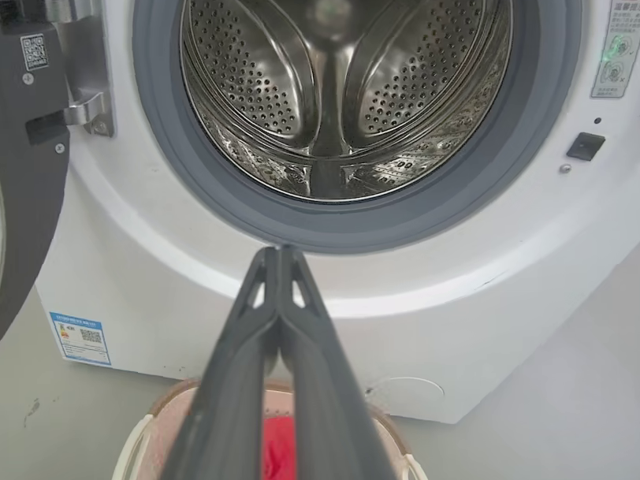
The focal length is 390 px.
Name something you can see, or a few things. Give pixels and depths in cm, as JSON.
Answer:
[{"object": "grey seal", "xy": [508, 150], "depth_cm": 34.5}]

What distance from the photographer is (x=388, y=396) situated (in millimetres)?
577

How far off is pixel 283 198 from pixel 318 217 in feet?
0.17

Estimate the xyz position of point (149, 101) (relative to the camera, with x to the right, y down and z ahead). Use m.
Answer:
(-0.145, -0.118, 0.318)

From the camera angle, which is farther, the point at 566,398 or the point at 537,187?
the point at 566,398

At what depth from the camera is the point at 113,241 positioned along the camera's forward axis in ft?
1.29

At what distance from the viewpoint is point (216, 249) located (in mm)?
425

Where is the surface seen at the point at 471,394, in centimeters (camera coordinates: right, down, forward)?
(21.2, 21.8, 56.6)

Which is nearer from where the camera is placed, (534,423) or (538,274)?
(538,274)

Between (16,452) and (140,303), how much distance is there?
10.73 inches

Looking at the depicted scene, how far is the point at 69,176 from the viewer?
0.35m

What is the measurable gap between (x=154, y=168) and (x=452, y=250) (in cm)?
31.2

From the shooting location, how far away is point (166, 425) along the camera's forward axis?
44.1 centimetres

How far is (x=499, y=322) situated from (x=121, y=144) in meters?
0.44

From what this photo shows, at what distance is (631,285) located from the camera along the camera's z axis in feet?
3.54

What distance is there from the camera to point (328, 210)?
1.521 ft

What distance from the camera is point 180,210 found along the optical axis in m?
0.39
